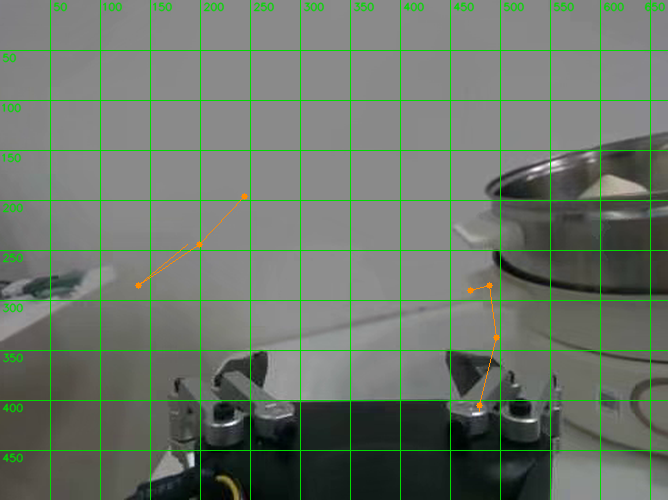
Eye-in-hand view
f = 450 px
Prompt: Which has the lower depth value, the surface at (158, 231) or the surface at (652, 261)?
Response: The surface at (652, 261)

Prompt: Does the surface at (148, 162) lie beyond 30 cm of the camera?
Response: Yes

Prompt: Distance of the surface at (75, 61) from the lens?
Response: 69.3 cm

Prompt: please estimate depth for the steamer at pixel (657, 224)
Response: 30.1 cm

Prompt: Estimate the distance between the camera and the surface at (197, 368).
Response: 82.0 cm

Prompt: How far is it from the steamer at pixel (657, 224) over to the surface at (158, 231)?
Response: 68.9 cm

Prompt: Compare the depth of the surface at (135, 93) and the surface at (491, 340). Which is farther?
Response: The surface at (135, 93)

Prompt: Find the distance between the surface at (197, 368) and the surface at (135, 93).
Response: 48.4 cm

